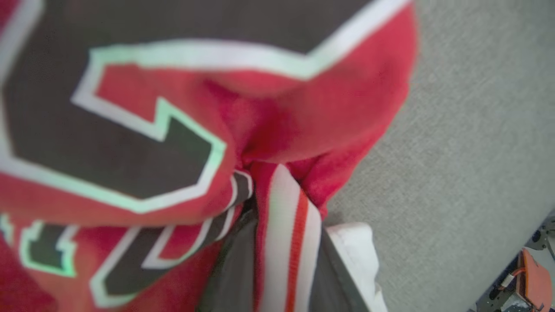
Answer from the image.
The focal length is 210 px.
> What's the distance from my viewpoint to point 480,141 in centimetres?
10.7
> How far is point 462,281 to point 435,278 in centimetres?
2.3
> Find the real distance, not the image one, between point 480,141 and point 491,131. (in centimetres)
0.8
